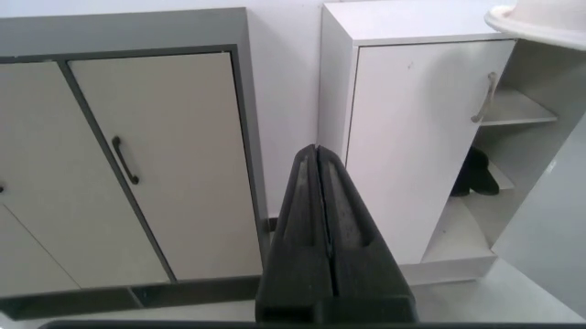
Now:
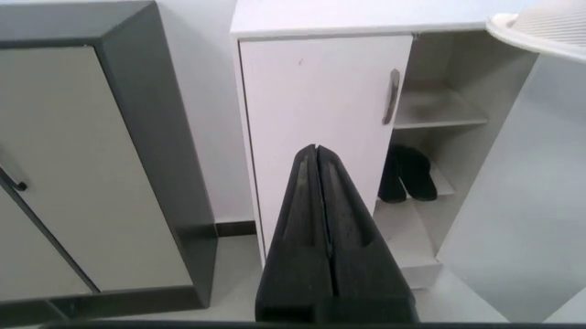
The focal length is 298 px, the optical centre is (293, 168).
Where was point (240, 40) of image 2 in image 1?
[360, 48]
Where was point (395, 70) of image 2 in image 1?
[492, 73]
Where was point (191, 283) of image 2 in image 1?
[262, 273]
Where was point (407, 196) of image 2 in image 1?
[470, 190]
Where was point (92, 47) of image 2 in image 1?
[228, 53]
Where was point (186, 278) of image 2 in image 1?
[258, 268]
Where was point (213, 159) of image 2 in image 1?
[276, 156]
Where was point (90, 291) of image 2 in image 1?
[168, 280]
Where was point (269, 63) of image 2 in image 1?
[381, 67]
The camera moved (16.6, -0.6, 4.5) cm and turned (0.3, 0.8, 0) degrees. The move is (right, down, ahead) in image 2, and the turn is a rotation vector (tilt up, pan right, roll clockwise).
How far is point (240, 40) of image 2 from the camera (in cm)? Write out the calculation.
In image 1: (360, 48)
Lens distortion: small
Corrected for the turn = (360, 48) rotated by (-0.3, -0.8, 0) degrees = (356, 50)
Shift in x = 356 - 240 = 116 px
Pixels from centre = 356 - 293 = 63 px
Depth = (focal length · move right - pixels from centre · move ahead) / shift = (298 · 16.6 - 63 · 4.5) / 116 = (4946.8 - 283.5) / 116 = 4663.3 / 116 = 40.2 cm
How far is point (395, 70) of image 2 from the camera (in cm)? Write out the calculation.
In image 1: (492, 73)
Lens distortion: small
Corrected for the turn = (492, 73) rotated by (-0.3, -0.8, 0) degrees = (486, 76)
Shift in x = 486 - 395 = 91 px
Pixels from centre = 486 - 293 = 193 px
Depth = (focal length · move right - pixels from centre · move ahead) / shift = (298 · 16.6 - 193 · 4.5) / 91 = (4946.8 - 868.5) / 91 = 4078.3 / 91 = 44.8 cm
